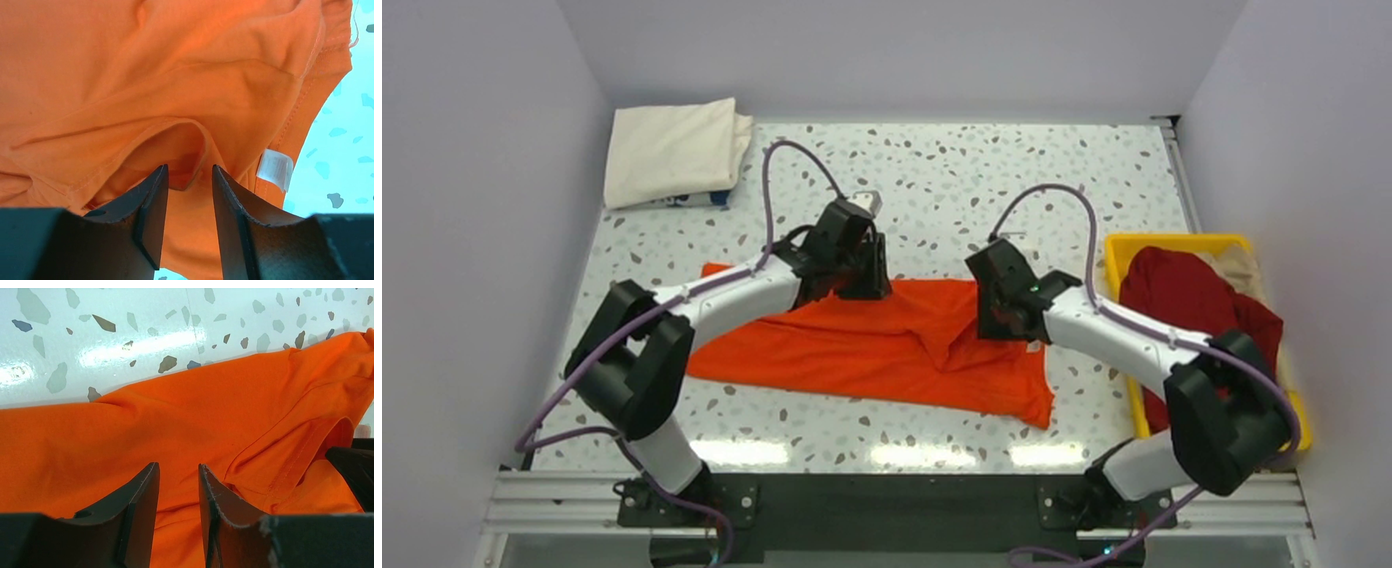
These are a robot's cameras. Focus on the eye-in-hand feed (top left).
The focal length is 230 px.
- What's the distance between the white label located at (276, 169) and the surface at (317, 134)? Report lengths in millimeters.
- 45 mm
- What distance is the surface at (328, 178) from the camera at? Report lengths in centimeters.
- 20 cm
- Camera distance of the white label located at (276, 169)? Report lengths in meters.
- 0.18 m
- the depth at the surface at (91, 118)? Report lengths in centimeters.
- 16 cm
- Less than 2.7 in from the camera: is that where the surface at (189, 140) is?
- no
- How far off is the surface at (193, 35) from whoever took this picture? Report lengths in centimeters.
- 14 cm
